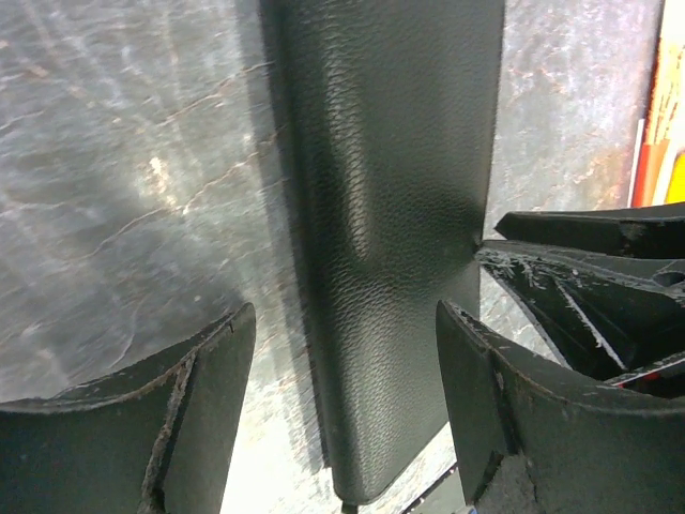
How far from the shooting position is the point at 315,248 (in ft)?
0.496

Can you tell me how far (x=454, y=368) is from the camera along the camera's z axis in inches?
4.75

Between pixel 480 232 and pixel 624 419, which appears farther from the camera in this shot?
pixel 480 232

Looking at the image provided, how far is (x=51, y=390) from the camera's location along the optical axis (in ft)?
0.380

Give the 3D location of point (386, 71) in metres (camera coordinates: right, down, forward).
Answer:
(0.013, -0.064, 0.142)

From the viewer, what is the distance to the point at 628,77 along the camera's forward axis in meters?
0.348

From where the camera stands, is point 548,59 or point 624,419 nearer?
point 624,419

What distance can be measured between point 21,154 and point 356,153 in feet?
0.302

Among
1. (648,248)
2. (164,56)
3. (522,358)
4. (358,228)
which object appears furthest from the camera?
(648,248)

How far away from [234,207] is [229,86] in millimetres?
38

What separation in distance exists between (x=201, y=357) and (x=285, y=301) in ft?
0.215

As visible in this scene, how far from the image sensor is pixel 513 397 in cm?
7.9

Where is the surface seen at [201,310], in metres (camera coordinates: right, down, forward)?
(-0.049, 0.017, 0.140)

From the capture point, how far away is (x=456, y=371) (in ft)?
0.391

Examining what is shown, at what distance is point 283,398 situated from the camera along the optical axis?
17.3 cm

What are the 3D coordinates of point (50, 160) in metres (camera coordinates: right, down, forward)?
(-0.075, -0.025, 0.104)

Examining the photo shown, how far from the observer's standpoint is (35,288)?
10.8cm

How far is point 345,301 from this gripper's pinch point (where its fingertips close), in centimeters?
0.9

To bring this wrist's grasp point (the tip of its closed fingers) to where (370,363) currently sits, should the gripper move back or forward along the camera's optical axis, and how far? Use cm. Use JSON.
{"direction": "forward", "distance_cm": 2.3}

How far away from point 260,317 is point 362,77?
9.1 centimetres

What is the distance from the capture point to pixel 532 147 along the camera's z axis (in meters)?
0.264

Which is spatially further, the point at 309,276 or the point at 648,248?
the point at 648,248

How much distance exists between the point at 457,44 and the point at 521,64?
9.4 cm

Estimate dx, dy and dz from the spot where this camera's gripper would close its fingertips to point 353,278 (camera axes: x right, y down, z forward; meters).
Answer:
(0.004, -0.011, 0.007)

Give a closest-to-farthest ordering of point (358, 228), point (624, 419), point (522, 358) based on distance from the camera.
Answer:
1. point (624, 419)
2. point (522, 358)
3. point (358, 228)

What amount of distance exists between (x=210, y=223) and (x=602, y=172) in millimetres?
346

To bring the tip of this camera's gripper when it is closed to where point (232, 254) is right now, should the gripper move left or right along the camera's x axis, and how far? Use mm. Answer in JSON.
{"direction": "left", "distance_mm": 38}
